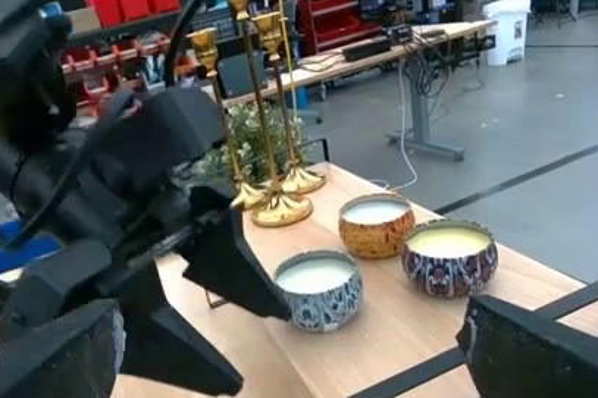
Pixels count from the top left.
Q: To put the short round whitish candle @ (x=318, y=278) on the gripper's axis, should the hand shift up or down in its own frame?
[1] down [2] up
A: [1] down
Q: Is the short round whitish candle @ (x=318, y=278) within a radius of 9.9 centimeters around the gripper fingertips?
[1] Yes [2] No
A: [2] No
